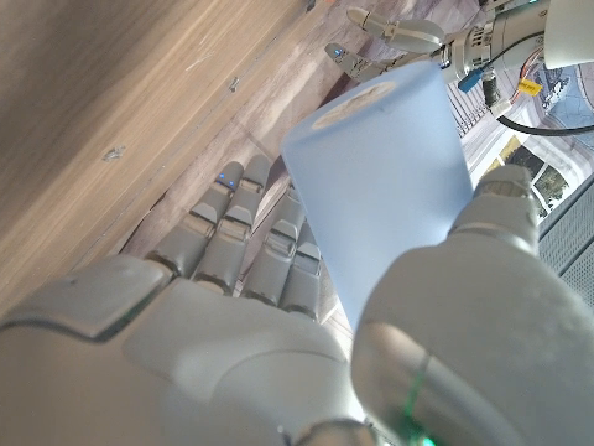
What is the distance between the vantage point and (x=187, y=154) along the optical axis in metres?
0.525

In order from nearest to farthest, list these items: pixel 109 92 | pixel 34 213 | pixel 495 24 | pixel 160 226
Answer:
pixel 109 92 < pixel 34 213 < pixel 495 24 < pixel 160 226

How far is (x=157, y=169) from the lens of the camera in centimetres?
40.1

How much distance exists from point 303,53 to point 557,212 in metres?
1.709

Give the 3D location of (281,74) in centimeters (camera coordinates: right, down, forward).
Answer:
(-4.2, -33.9, 69.6)

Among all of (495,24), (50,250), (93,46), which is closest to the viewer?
(93,46)

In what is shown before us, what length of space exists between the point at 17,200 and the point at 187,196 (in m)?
0.547

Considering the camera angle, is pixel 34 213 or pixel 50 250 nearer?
pixel 34 213

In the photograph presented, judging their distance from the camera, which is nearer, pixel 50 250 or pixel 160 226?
pixel 50 250

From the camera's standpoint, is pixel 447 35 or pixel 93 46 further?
pixel 447 35

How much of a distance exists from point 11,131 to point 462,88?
44.2cm

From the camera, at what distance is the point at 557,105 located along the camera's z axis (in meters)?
0.884

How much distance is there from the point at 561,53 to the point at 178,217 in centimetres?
69.9

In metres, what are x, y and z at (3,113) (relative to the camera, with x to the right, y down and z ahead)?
(-0.116, -0.040, 0.100)

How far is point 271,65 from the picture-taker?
1.930ft

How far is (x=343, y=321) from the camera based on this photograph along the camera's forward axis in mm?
821

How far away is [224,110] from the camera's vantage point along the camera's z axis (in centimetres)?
51.3

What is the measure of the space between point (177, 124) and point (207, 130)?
0.206 m

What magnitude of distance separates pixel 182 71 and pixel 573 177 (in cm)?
111.1

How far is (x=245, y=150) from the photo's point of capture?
0.698 m

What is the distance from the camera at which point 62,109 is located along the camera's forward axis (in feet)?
0.418

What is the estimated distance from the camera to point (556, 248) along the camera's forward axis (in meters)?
1.537

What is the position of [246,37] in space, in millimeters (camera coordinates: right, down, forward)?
(-55, -183, 298)
